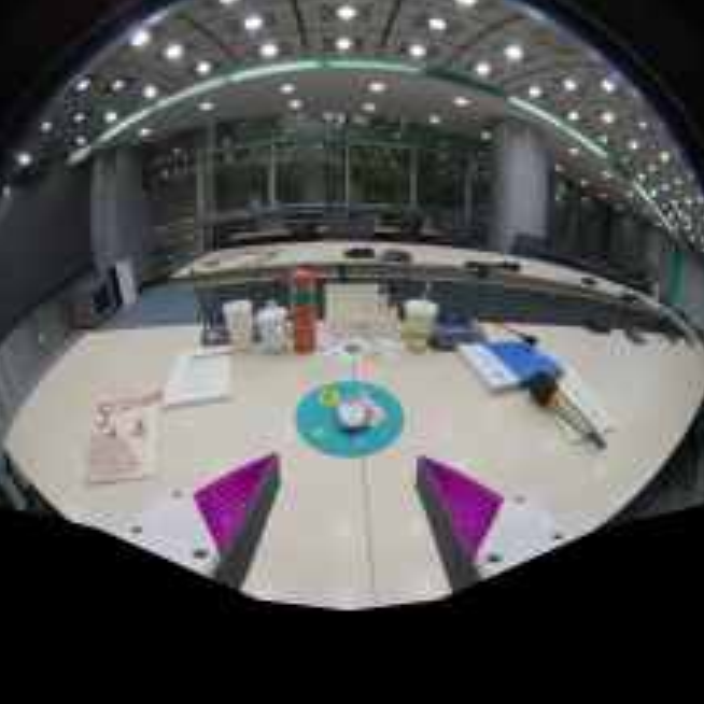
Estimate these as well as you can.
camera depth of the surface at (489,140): 3.86 m
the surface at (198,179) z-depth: 3.75 m
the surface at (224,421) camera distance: 0.54 m
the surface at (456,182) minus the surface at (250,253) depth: 2.62 m
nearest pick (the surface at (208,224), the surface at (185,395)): The surface at (185,395)
